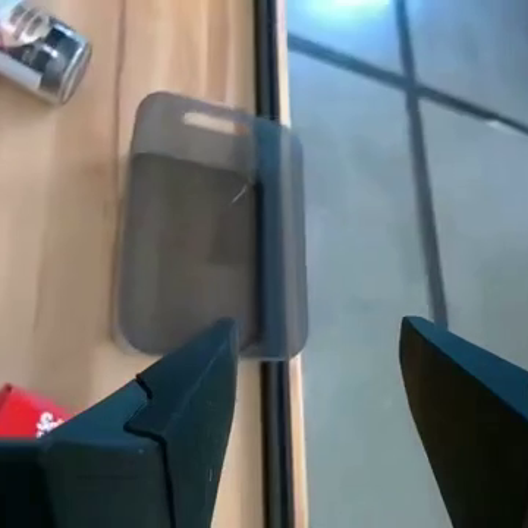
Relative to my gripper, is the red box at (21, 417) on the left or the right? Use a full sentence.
For alignment with the red box at (21, 417), the direction of travel is left.
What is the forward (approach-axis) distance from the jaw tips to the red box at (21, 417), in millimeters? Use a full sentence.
Moving straight along its axis, the tool tip reaches the level of the red box at (21, 417) after 90 millimeters.
